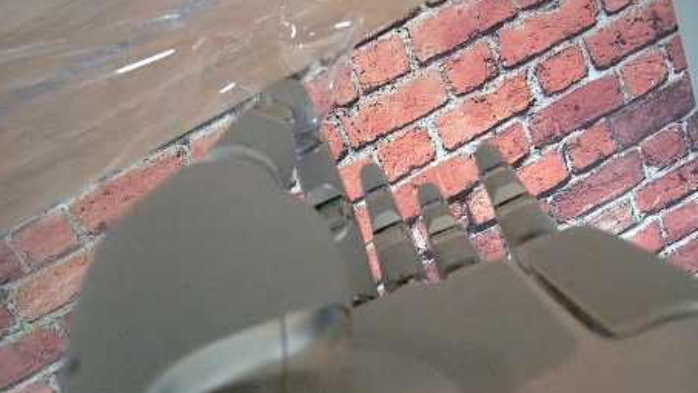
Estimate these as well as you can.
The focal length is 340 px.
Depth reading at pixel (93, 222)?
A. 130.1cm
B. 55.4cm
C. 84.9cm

B

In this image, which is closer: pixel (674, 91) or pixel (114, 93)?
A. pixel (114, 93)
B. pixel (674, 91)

A

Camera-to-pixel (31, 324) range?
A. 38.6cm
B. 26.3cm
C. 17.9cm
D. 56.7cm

D

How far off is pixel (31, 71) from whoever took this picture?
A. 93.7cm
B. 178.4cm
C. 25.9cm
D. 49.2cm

C

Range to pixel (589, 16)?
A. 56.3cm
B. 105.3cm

A

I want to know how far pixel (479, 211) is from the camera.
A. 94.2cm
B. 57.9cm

B

